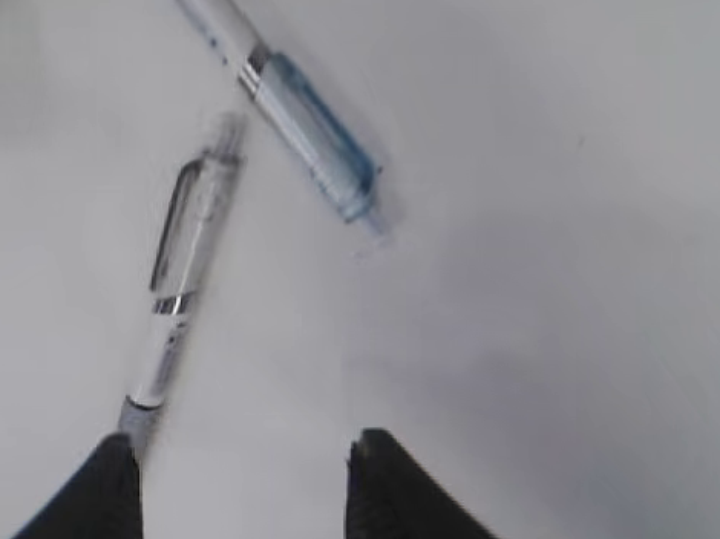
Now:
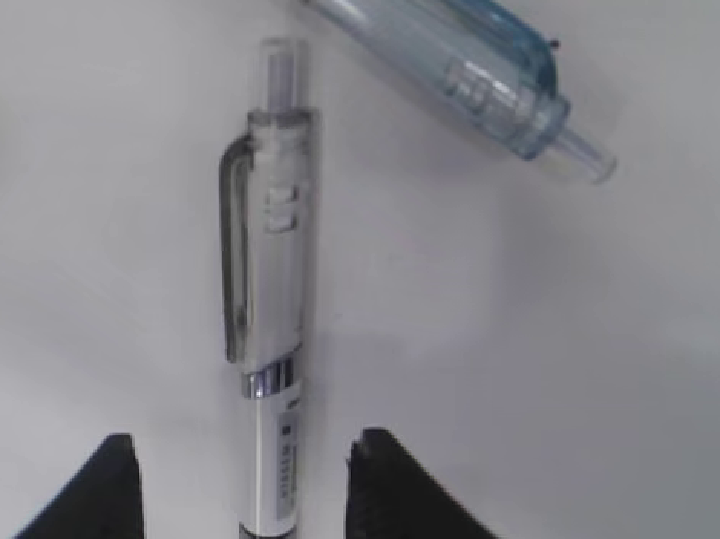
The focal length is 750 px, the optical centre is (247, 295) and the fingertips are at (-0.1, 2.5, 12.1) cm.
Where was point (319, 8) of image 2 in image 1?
[258, 108]
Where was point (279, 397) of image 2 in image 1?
[173, 318]
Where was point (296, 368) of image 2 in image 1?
[189, 305]
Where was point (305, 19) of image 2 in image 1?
[249, 110]
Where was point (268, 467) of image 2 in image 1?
[153, 361]
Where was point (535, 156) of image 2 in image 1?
[351, 222]
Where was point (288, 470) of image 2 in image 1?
[165, 366]
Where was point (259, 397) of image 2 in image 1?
[160, 314]
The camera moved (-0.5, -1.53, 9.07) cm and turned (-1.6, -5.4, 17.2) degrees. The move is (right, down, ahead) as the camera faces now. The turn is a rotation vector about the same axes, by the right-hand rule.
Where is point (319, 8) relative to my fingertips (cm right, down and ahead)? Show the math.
Same point in image 1: (258, 108)
Lens distortion: small
Corrected for the turn = (258, 108) rotated by (1.6, 5.4, -17.2) degrees = (269, 80)
Parallax in y = 80 − 8 = 72 px
Pixels from centre = 80 − 295 = -215 px
Depth = (focal length × move down − pixels from centre × move ahead) / parallax = (750 × (-1.53) − (-215) × 9.07) / 72 = (-1147.5 − (-1950.05)) / 72 = 802.55 / 72 = 11.1 cm
Right of the camera = (x − centre x) × depth / focal length = (319 − 247) × 11.1 / 750 = 1.1 cm
Down from the camera = (y − centre y) × depth / focal length = (8 − 295) × 11.1 / 750 = -4.2 cm
Offset = (right, down, depth) − fingertips = (1.1, -4.2, 11.1) − (-0.1, 2.5, 12.1) = (1.2, -6.7, -1.0) cm
Would the fingertips close on that exact spot? no
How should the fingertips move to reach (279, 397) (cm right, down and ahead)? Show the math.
Same point in image 1: (173, 318)
Lens distortion: small
Corrected for the turn = (173, 318) rotated by (1.6, 5.4, -17.2) degrees = (250, 308)
Parallax in y = 308 − 397 = -89 px
Pixels from centre = 308 − 295 = 13 px
Depth = (focal length × move down − pixels from centre × move ahead) / parallax = (750 × (-1.53) − 13 × 9.07) / (-89) = (-1147.5 − 117.91) / (-89) = -1265.41 / (-89) = 14.2 cm
Right of the camera = (x − centre x) × depth / focal length = (279 − 247) × 14.2 / 750 = 0.6 cm
Down from the camera = (y − centre y) × depth / focal length = (397 − 295) × 14.2 / 750 = 1.9 cm
Offset = (right, down, depth) − fingertips = (0.6, 1.9, 14.2) − (-0.1, 2.5, 12.1) = (0.7, -0.6, 2.1) cm
Would the fingertips close on that exact spot? no
